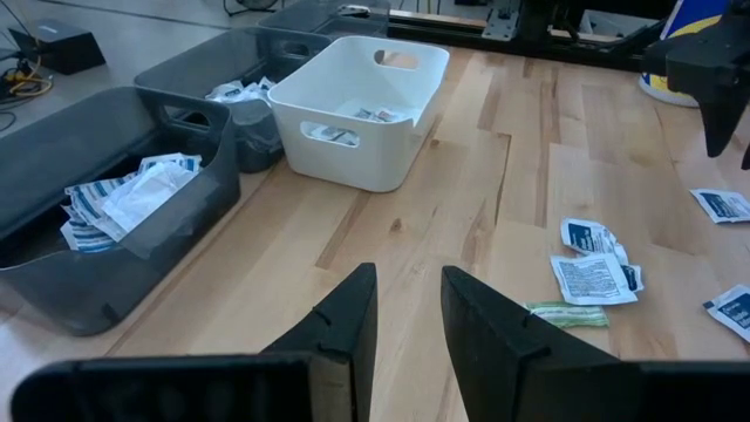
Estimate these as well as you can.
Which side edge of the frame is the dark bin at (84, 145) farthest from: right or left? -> Right
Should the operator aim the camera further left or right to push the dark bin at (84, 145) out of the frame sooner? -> Right
